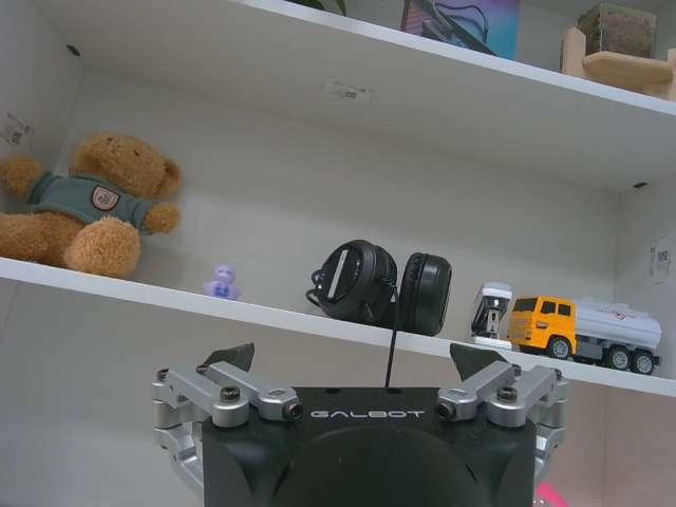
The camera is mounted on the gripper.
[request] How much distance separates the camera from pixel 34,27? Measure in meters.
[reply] Estimated at 0.532 meters.
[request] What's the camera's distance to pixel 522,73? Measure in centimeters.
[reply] Looks like 49.6 centimeters.
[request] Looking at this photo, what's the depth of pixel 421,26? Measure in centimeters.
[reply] Estimated at 56.3 centimeters.
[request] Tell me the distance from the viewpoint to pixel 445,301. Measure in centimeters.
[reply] 47.3 centimeters.
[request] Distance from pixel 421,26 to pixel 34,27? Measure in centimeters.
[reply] They're about 51.1 centimeters apart.
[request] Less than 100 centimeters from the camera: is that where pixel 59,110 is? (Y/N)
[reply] Y.
